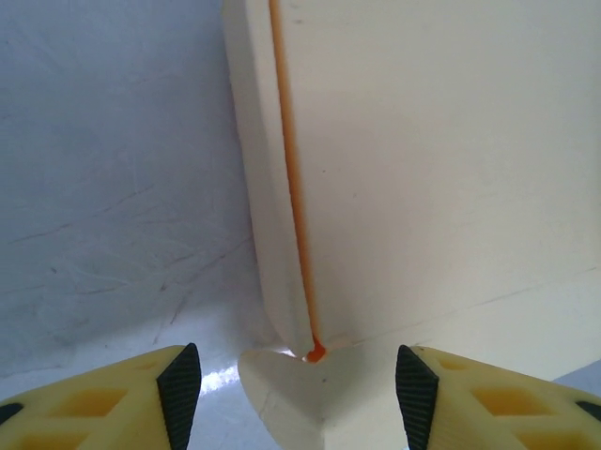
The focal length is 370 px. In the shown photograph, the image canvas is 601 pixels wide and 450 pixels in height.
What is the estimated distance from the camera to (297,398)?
10.2cm

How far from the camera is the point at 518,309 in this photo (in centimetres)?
12.4

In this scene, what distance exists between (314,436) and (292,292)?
41mm

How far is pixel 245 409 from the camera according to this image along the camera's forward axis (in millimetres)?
139

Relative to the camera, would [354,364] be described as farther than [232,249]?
No

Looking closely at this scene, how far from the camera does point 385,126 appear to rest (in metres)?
0.099

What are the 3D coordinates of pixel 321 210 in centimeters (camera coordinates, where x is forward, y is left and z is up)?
(9.4, -0.7, 0.4)

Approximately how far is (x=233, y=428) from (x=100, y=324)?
0.204 ft

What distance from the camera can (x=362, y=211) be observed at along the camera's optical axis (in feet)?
0.322

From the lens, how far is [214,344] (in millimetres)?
132

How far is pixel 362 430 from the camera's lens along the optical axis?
10.4 cm

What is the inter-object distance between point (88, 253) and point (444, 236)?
0.110 meters

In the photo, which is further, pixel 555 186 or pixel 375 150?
pixel 555 186

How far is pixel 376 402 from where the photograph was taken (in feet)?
0.342

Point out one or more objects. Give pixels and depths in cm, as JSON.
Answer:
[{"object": "box", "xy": [423, 141], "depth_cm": 10.4}]

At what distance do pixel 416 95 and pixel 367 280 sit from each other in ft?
0.175

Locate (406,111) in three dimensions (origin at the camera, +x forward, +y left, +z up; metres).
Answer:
(0.101, -0.031, 0.032)

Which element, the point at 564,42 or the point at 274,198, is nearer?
the point at 274,198
